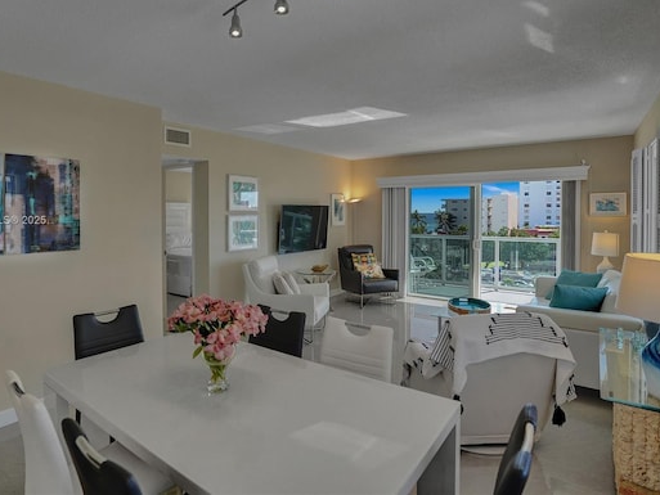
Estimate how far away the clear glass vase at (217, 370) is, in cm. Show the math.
Opposite edges: (214, 354), (214, 393)
Real size ≈ 16.3 cm
Size in pixels = 393 − 354 = 39 px
Focal length ≈ 400 px
Depth = focal length × real size ÷ size in pixels = 400 × 16.3 ÷ 39 = 167.2 cm
